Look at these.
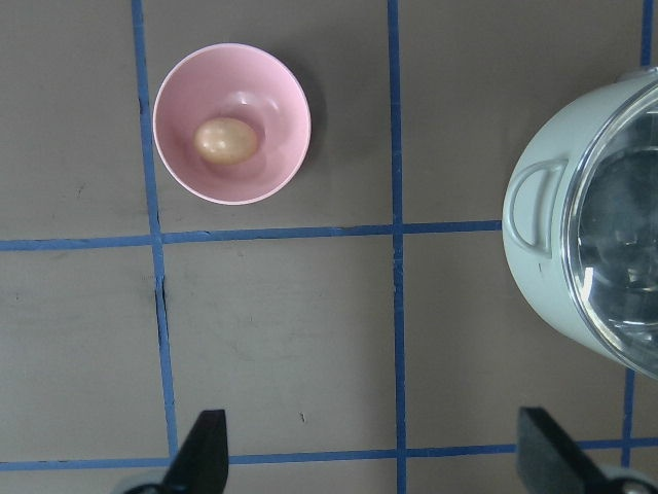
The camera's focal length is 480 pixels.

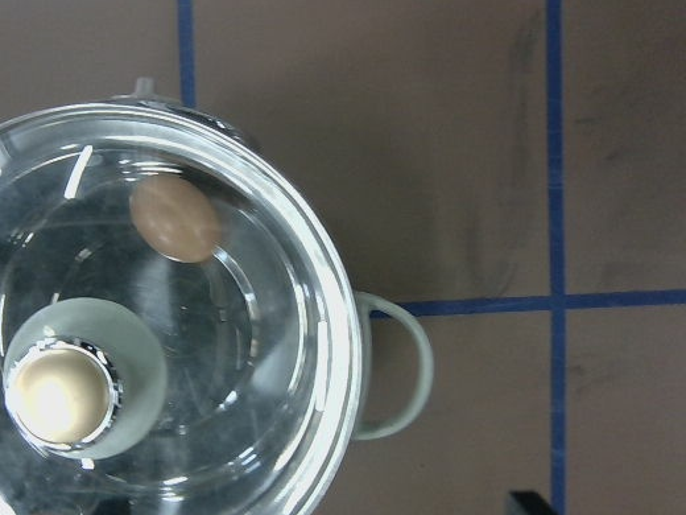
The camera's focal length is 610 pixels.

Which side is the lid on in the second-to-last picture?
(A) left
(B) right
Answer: B
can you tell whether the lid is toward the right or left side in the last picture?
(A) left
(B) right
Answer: A
